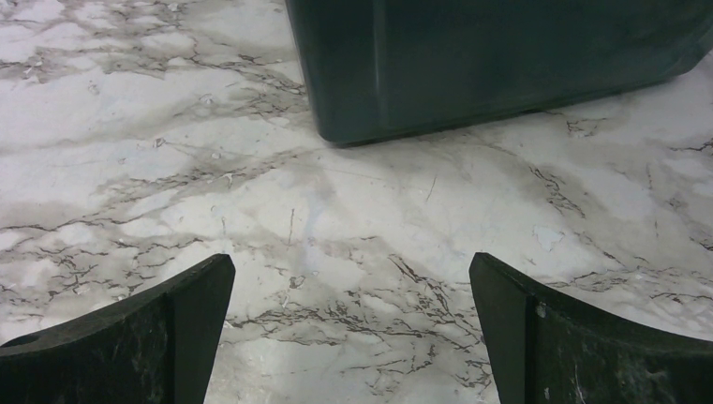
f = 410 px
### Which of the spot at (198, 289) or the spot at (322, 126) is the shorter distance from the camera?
the spot at (198, 289)

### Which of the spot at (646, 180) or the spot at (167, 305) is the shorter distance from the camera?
the spot at (167, 305)

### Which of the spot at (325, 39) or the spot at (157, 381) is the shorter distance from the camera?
the spot at (157, 381)

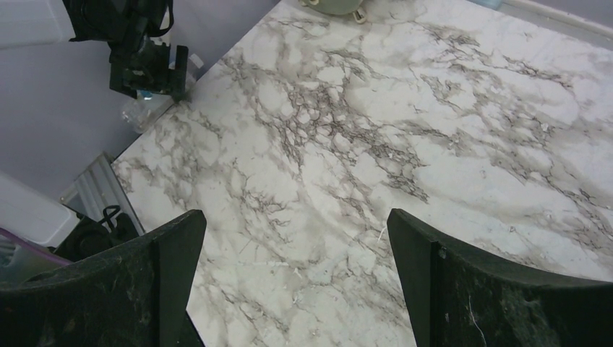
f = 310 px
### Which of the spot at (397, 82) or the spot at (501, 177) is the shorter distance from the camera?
the spot at (501, 177)

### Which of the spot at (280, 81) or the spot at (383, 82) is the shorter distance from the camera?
the spot at (383, 82)

